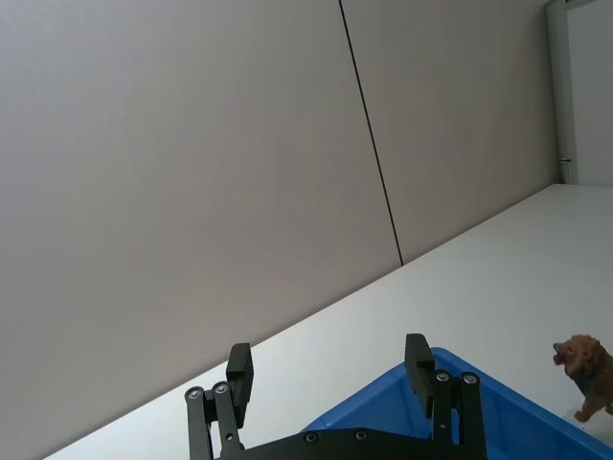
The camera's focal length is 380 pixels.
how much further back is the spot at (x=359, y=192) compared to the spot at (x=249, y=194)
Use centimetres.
8.2
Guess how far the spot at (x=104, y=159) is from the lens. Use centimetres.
42.6
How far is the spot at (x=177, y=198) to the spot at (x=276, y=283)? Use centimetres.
18.2
